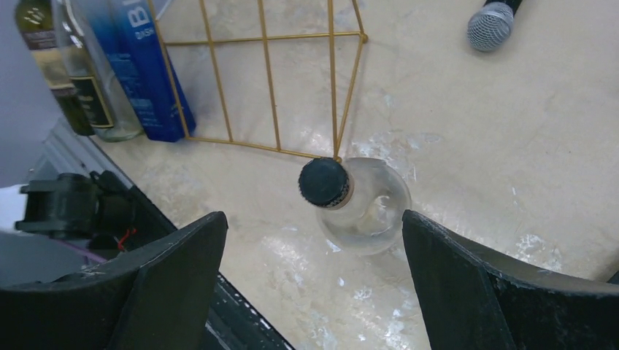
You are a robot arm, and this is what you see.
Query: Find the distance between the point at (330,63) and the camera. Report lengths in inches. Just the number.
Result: 18.2
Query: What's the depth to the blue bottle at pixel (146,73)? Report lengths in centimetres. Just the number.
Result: 43.8
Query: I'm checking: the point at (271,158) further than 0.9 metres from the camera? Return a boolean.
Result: false
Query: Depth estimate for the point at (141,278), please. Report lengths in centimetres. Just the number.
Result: 8.3
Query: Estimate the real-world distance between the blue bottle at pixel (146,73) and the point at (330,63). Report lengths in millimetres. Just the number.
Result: 259
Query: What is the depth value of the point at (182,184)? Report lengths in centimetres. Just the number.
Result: 52.2
